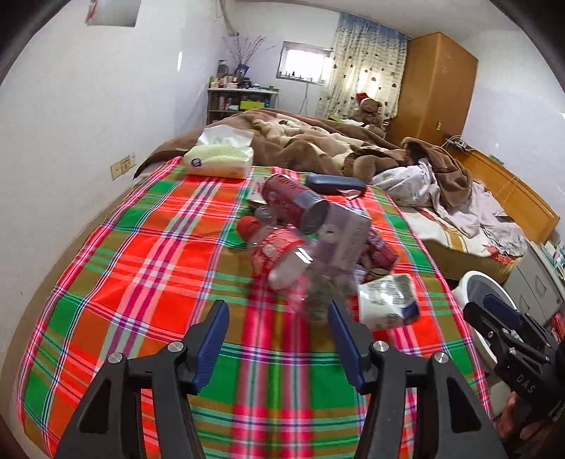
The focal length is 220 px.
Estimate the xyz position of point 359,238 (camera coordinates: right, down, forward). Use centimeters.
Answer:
(6.4, -0.8, 16.9)

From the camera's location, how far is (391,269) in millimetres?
221

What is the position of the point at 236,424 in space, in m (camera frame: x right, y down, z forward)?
(-0.034, 0.137, 0.125)

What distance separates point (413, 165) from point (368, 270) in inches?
36.70

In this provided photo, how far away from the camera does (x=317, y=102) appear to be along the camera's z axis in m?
2.156

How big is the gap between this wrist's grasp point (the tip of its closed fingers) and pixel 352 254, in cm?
7.9

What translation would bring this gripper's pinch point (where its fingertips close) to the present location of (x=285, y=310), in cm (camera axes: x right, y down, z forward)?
(0.6, 3.0, 8.8)

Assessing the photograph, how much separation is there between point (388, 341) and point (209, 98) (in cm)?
253.2

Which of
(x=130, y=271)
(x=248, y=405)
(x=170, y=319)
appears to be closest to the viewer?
(x=248, y=405)

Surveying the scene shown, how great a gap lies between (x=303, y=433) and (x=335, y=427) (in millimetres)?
27

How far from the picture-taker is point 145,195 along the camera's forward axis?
33.6 cm

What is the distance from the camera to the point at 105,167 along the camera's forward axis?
861mm

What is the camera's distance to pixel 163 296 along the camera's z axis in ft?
0.661

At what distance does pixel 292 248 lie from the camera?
203mm

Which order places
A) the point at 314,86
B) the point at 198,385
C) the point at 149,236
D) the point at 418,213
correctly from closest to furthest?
the point at 198,385 → the point at 149,236 → the point at 418,213 → the point at 314,86

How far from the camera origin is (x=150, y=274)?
218mm

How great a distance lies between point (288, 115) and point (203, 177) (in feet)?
4.491

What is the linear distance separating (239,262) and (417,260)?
286mm

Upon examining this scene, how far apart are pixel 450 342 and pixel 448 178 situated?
0.985 m

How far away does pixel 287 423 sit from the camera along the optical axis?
0.132 meters

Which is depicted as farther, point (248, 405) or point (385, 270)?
point (385, 270)

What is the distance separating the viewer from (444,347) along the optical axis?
0.639 ft

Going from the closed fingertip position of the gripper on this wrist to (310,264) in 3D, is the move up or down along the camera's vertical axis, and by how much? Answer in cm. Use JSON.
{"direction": "up", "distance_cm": 2.0}

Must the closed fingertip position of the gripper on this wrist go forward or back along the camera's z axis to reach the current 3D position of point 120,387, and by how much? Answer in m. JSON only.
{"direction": "back", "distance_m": 0.084}

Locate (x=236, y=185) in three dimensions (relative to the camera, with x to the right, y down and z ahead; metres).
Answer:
(-0.085, -0.120, 0.403)

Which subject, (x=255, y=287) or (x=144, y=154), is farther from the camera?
(x=144, y=154)

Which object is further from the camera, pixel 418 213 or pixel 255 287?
pixel 418 213
